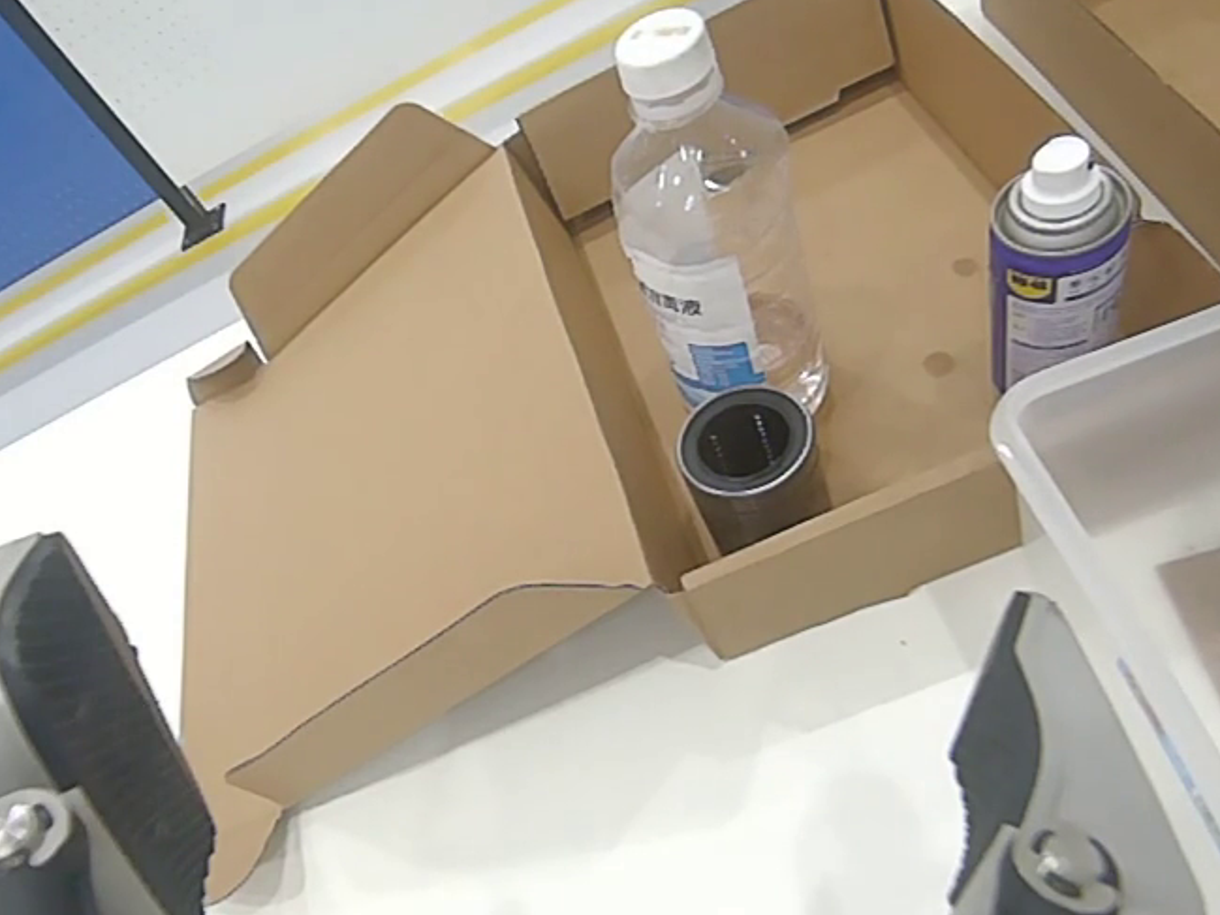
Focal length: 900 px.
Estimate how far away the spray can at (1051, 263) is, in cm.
28.2
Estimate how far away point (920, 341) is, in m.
0.40
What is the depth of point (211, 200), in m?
2.54
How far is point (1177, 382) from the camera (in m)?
0.27
